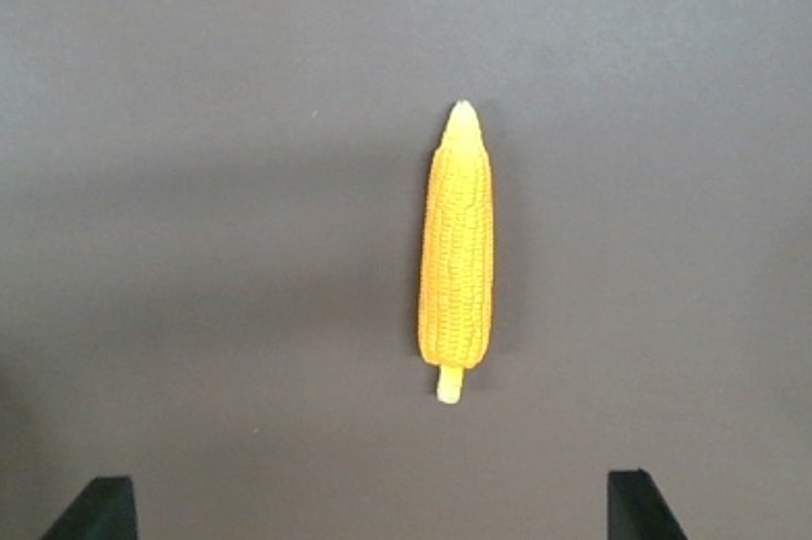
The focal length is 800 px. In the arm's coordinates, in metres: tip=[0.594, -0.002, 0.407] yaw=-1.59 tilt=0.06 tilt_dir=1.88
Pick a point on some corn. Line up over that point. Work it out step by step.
Corn: pixel (456, 230)
Where the gripper would land: (439, 204)
Error right in the image: about 0.011 m
Error up in the image: about -0.018 m
Image right, in the arm's axes = (cos(yaw), sin(yaw)) = (cos(-1.59), sin(-1.59)) = (-0.019, -1.000)
Image up, in the arm's axes = (-sin(yaw), cos(yaw)) = (1.000, -0.019)
Move = error right * image right + error up * image up = 0.011 * (-0.019, -1.000) + (-0.018) * (1.000, -0.019) = (-0.018, -0.011) m
Goal = tip + move = (0.594, -0.002) + (-0.018, -0.011) = (0.576, -0.013) m
Distance to move = sqrt((-0.018)^2 + (-0.011)^2) = 0.021 m
Lined up already (within 0.02 m)? 0.021 >= 0.02, so no
